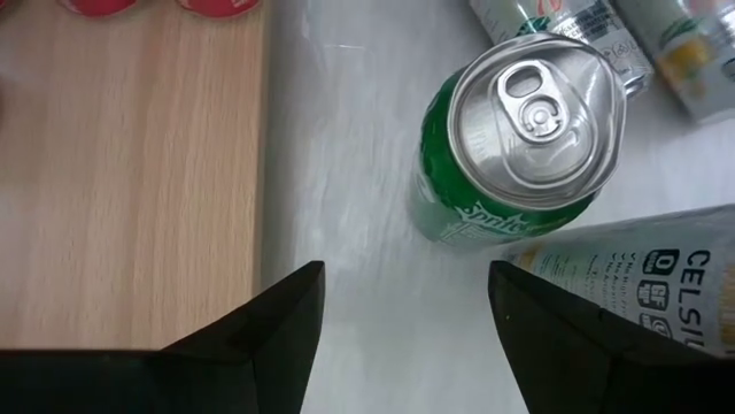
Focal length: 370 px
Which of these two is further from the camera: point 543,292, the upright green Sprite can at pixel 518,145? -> The upright green Sprite can at pixel 518,145.
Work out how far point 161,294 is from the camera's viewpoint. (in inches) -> 7.1 inches.
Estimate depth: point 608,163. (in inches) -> 4.1 inches.
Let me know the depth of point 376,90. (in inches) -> 9.5 inches.
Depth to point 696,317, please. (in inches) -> 3.4 inches.
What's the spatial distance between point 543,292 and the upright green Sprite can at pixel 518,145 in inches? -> 1.7 inches.
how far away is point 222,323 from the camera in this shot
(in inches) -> 2.7 inches.
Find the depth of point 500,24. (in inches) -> 7.7 inches.
